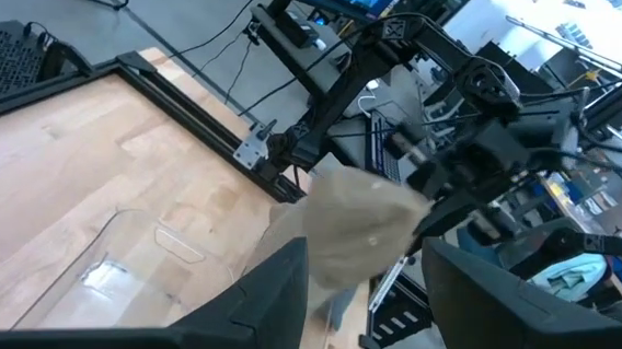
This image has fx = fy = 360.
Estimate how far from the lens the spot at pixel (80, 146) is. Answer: 576mm
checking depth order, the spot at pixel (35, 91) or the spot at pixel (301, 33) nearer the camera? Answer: the spot at pixel (35, 91)
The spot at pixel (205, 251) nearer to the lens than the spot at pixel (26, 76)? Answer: yes
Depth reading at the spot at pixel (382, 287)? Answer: 817mm
